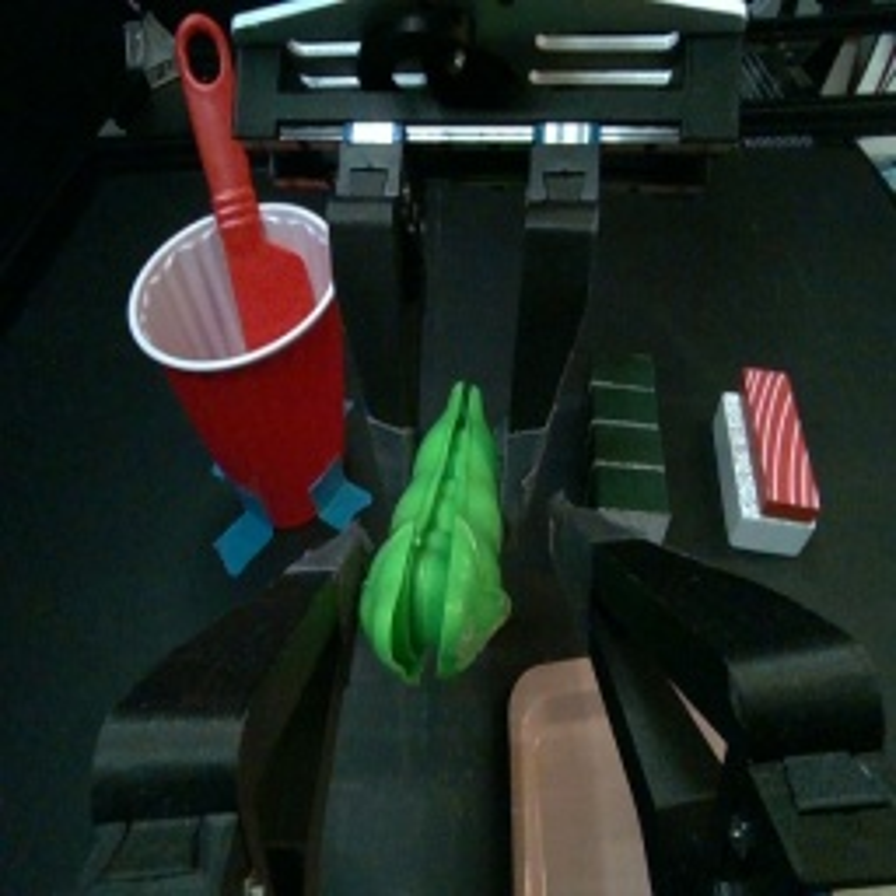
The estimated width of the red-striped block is 0.032 meters.
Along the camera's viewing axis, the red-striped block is 0.334 meters out.
